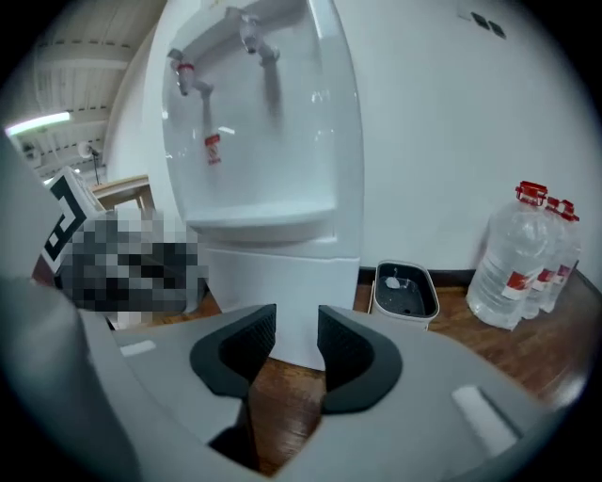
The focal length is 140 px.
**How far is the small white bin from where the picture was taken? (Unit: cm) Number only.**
38.2

